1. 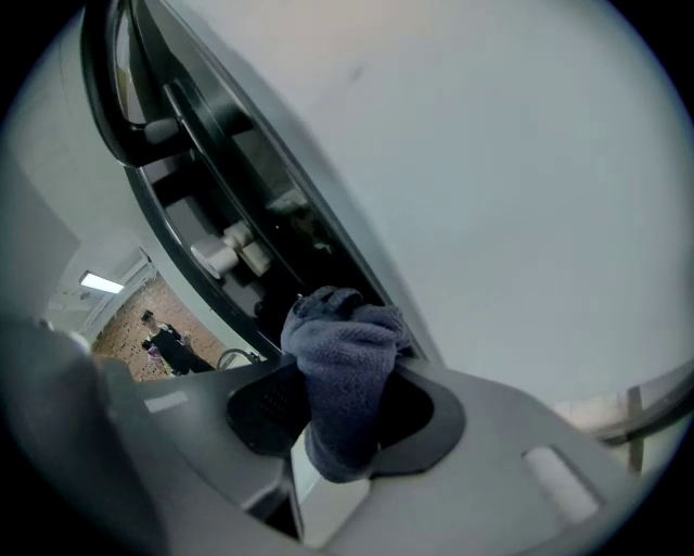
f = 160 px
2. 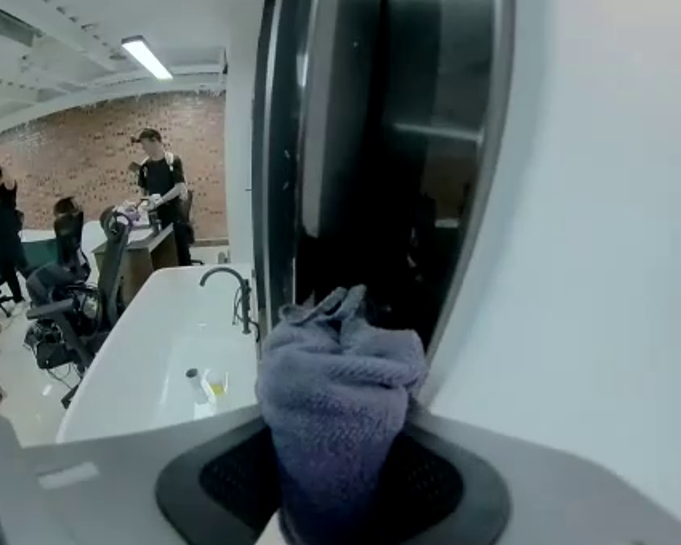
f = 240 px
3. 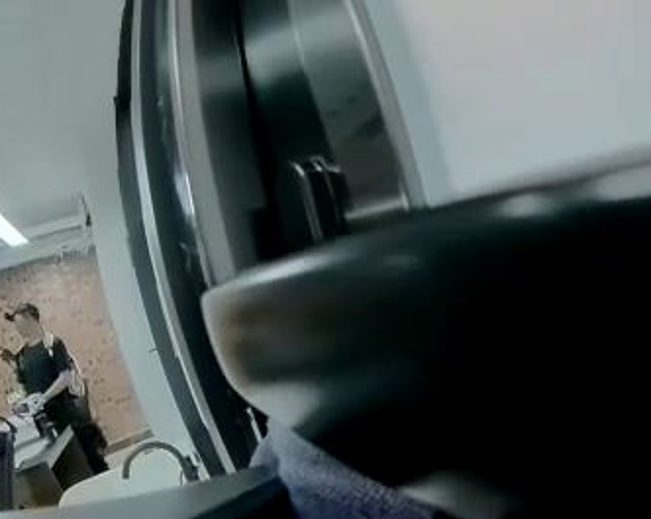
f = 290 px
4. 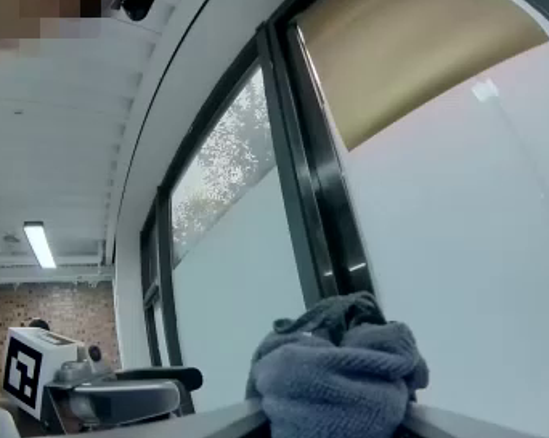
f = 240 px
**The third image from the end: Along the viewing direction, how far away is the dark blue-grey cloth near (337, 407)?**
0.074 m

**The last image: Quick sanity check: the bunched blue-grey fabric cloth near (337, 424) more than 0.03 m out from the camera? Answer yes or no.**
yes

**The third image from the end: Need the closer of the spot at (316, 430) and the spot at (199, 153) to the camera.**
the spot at (316, 430)

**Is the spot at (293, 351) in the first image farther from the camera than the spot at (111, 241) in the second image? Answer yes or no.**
no

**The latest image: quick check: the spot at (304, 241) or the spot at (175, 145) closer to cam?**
the spot at (304, 241)

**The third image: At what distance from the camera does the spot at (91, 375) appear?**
2.779 m

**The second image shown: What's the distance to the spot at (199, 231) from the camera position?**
3.384 m

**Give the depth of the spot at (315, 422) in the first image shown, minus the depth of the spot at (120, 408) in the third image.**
-2.675 m

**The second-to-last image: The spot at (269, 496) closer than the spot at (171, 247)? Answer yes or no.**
yes

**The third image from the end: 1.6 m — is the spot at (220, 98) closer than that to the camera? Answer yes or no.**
no

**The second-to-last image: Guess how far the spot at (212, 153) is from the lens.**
0.133 m

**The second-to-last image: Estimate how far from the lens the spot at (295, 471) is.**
0.078 m

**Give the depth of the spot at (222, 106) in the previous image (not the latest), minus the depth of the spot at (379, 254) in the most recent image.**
-0.377 m

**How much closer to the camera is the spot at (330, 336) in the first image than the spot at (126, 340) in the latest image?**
2.202 m

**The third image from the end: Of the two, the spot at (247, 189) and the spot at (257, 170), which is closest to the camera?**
the spot at (257, 170)

